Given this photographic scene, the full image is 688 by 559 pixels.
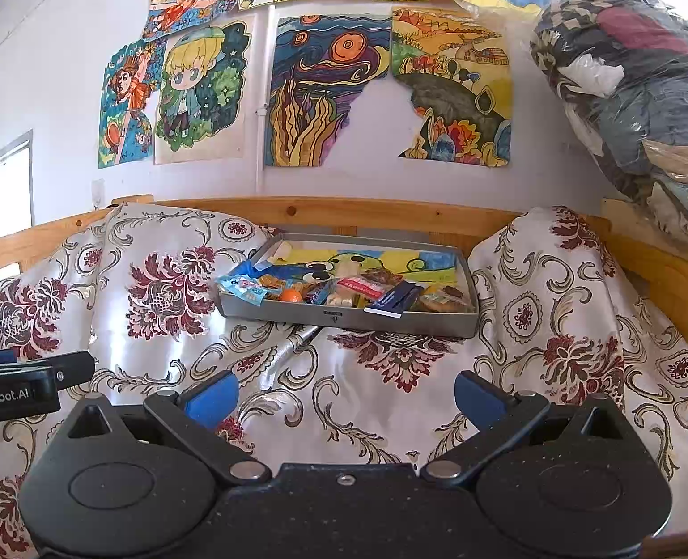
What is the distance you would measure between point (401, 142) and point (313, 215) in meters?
0.24

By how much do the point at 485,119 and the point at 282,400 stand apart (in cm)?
65.7

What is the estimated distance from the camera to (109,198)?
0.79m

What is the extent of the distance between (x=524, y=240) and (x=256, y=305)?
420mm

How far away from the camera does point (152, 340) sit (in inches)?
15.65

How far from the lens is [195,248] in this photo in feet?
1.72

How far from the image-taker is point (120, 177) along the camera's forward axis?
2.512ft

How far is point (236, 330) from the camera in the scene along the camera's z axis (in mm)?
464

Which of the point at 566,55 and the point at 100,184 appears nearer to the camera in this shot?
the point at 566,55

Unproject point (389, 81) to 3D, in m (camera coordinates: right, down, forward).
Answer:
(0.095, -0.422, 0.618)

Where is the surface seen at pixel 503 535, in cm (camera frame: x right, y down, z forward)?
(2.4, 3.9, 3.5)

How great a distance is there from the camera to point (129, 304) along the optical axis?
409mm

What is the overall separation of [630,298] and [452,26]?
0.65 m

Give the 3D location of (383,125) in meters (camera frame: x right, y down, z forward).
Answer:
(0.082, -0.324, 0.651)

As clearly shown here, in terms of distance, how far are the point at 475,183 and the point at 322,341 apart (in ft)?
1.59

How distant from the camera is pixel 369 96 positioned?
635 mm

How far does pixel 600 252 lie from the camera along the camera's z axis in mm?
372

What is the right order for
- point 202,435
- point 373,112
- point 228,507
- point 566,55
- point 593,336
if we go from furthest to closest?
point 373,112 > point 566,55 > point 593,336 > point 202,435 > point 228,507

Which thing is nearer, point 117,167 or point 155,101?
point 155,101

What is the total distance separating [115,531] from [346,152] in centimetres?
71.9

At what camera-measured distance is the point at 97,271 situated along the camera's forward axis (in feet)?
1.41

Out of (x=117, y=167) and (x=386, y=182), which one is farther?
(x=117, y=167)

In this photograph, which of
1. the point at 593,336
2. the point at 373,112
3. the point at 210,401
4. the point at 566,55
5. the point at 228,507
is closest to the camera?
the point at 228,507
